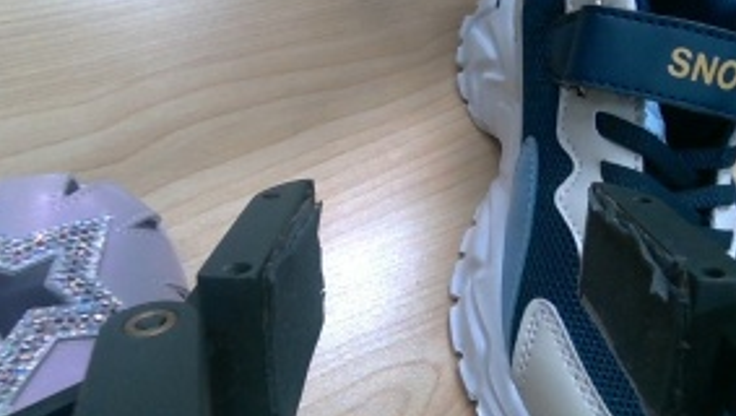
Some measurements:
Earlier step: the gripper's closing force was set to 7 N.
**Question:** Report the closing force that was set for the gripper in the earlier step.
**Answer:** The gripper's closing force was set to 7 N.

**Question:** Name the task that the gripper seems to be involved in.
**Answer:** Handling or sorting footwear

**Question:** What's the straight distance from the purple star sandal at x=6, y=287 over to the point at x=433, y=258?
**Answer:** 124 mm

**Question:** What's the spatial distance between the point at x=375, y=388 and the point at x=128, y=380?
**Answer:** 114 mm

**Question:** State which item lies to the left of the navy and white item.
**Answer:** The purple item with a glittery star

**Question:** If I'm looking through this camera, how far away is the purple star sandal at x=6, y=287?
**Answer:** 119 mm

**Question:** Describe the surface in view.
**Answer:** It is a light brown surface with a wood grain pattern.

